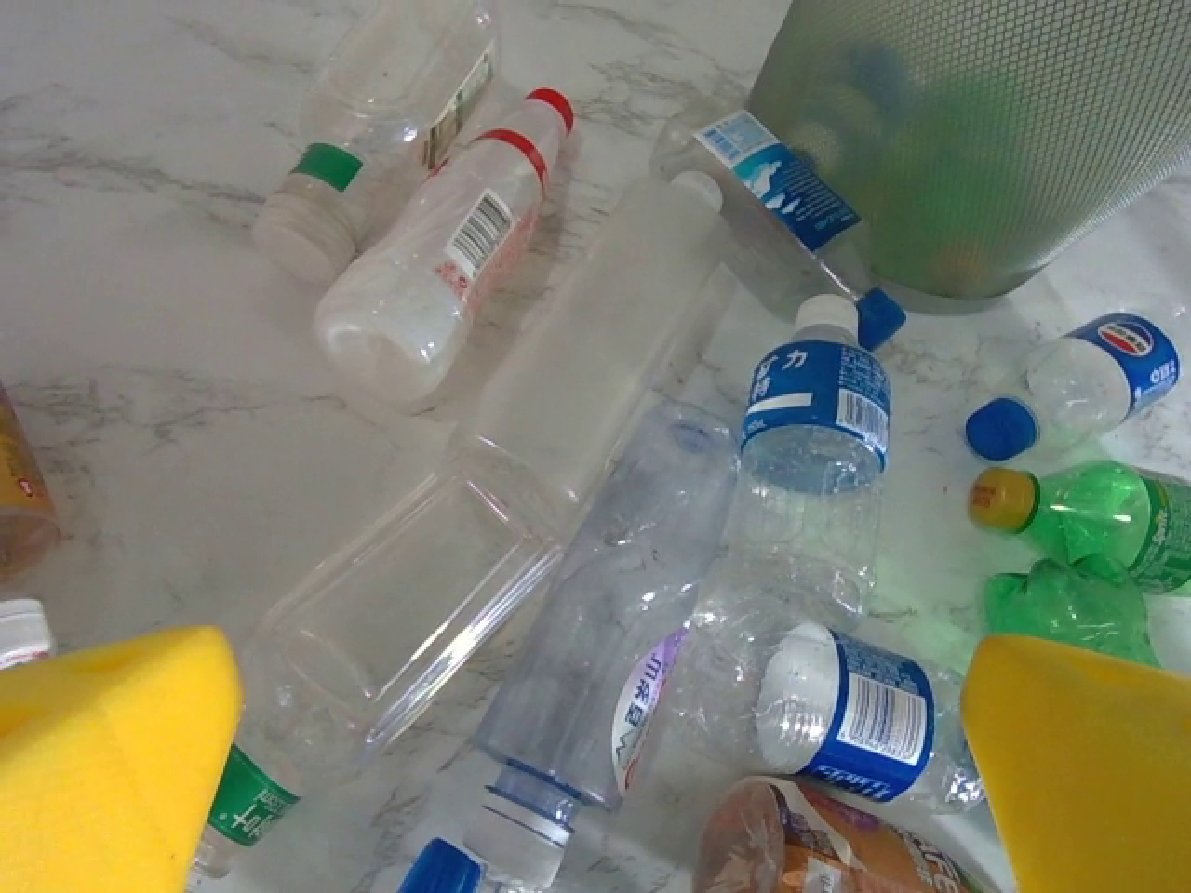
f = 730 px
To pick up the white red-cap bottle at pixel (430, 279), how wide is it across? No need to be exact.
5 centimeters.
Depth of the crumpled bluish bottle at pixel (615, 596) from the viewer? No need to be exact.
27 centimeters.
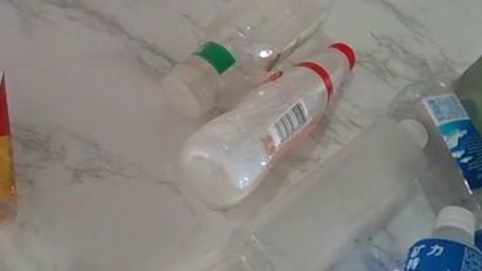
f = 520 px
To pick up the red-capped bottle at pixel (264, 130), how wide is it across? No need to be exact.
5 centimeters.
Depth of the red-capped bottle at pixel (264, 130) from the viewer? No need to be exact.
36 centimeters.
